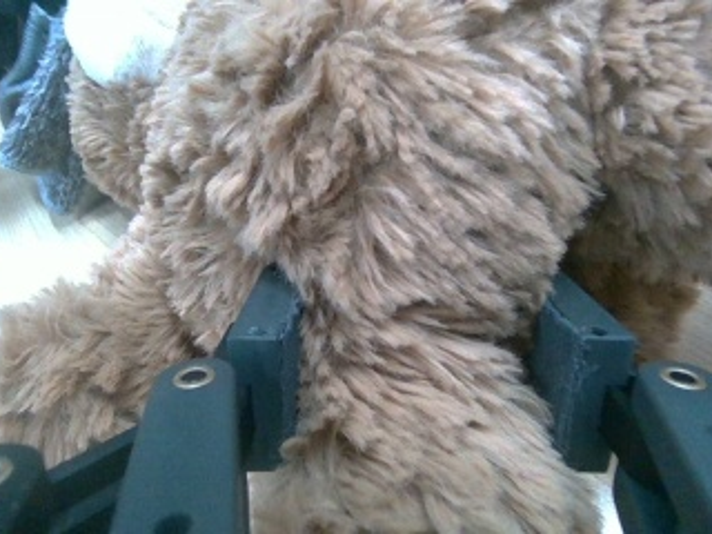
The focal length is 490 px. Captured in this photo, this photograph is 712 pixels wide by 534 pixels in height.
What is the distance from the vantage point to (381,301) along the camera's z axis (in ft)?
0.250

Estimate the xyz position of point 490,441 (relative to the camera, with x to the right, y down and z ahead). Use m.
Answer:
(0.020, 0.026, 0.071)

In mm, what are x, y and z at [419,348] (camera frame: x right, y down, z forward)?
(10, 13, 76)

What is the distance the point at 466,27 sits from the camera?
0.075 m

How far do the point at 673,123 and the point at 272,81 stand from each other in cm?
6.4

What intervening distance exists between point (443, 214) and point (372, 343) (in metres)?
0.023

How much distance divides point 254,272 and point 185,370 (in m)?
0.025

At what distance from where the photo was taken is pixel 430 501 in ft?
0.226

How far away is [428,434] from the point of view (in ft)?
0.235

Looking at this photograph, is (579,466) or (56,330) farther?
(56,330)

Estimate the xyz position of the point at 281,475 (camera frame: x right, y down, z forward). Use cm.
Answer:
(-1.2, 3.3, 7.6)

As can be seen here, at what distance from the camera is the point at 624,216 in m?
0.088

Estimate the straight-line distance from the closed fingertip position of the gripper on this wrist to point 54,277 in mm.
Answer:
201

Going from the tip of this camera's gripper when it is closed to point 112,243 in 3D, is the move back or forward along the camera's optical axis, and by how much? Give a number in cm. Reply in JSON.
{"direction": "forward", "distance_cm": 13.5}

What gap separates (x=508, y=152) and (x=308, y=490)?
2.38 inches

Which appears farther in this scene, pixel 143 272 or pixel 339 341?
pixel 143 272

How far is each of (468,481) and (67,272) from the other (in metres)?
0.230

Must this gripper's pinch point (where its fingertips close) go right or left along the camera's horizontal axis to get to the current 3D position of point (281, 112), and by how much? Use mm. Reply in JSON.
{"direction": "left", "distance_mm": 23}

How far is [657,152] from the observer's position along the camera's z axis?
77 millimetres

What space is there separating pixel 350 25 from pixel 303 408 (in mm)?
62

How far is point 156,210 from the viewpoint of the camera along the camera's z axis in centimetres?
10.0

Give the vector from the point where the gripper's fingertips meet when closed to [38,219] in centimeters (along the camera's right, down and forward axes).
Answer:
(-19.6, -3.5, 17.2)

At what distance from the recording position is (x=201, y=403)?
6.2 centimetres

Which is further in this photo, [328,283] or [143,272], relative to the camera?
[143,272]

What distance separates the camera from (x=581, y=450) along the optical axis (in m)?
0.074
